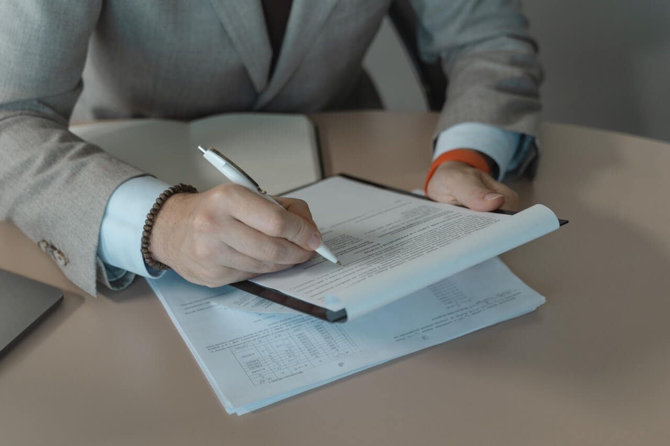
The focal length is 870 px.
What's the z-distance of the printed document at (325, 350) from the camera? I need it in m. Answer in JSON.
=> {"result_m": 0.549}
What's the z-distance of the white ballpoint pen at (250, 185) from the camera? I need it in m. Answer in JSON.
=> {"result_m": 0.563}
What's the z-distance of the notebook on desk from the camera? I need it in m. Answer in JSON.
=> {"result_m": 0.836}
